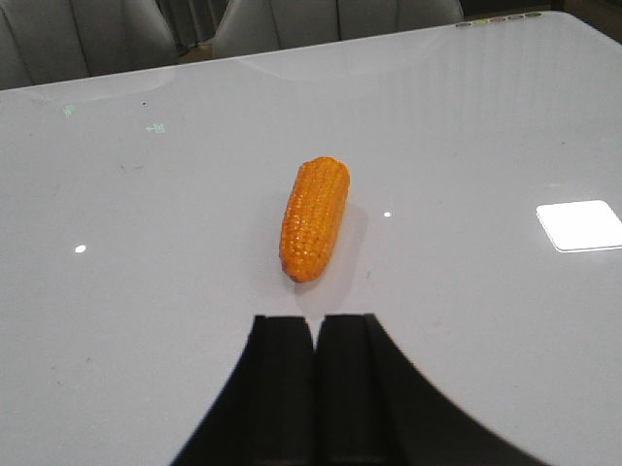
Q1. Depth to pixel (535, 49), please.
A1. 66.6 centimetres

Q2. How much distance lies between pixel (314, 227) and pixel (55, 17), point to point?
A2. 108.0 centimetres

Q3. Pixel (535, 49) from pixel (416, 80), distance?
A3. 17.7 centimetres

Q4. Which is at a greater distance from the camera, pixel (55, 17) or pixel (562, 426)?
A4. pixel (55, 17)

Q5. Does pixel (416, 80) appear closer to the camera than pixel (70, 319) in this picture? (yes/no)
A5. no

